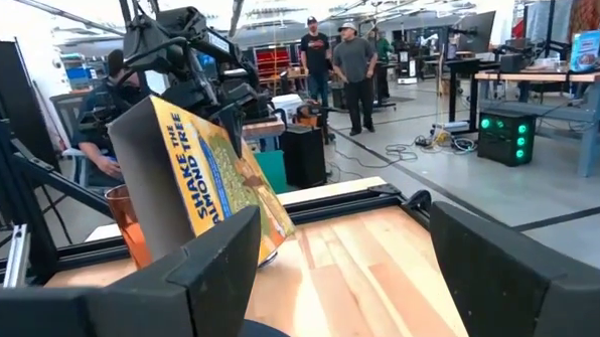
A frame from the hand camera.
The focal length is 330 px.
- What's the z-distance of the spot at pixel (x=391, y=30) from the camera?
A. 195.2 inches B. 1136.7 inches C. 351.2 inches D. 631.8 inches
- A
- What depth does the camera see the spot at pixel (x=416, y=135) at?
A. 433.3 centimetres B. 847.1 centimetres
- A
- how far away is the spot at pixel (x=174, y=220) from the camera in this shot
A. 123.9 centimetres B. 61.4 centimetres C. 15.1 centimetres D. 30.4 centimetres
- D
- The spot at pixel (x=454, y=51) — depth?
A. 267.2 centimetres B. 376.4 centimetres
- B
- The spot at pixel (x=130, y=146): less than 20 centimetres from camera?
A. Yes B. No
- B
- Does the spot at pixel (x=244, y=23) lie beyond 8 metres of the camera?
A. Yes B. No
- B
